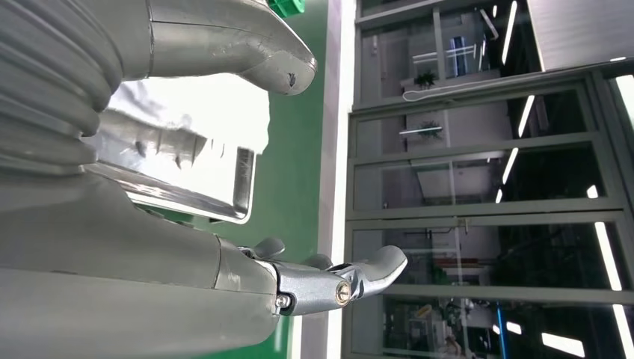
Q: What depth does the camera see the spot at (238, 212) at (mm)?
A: Roughly 355 mm.
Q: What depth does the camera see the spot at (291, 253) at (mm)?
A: Roughly 639 mm.
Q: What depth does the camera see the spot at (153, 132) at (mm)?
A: Roughly 273 mm.
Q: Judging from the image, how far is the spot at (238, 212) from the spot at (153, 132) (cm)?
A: Looks like 12.3 cm.
